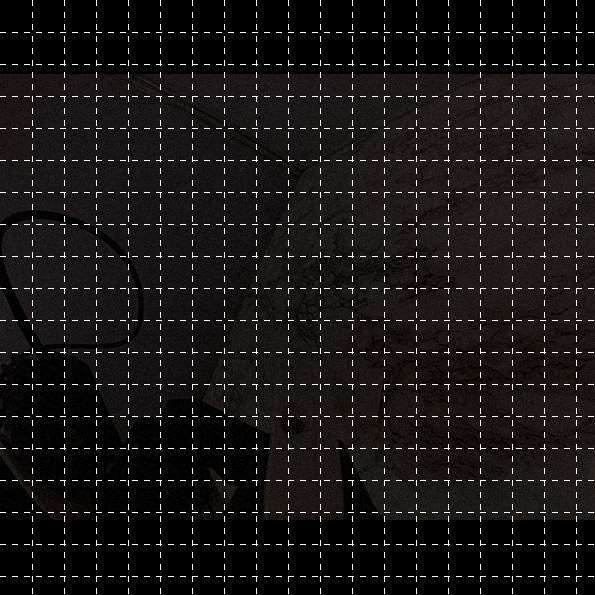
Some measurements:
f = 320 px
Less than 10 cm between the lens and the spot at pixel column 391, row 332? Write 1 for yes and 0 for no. 0
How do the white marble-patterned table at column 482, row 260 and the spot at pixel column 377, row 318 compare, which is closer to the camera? The white marble-patterned table at column 482, row 260
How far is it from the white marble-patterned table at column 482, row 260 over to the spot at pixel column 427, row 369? About 10.9 cm
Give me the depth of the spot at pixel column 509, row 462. About 15.7 cm
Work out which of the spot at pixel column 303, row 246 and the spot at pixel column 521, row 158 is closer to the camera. The spot at pixel column 521, row 158
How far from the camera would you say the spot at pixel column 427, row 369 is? About 25.5 cm
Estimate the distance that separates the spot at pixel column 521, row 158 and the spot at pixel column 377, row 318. About 23.1 cm
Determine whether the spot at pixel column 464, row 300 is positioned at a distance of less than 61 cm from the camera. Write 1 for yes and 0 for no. 1
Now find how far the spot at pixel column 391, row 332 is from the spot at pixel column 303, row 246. About 31.7 cm
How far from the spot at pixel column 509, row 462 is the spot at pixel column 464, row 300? About 14.2 cm
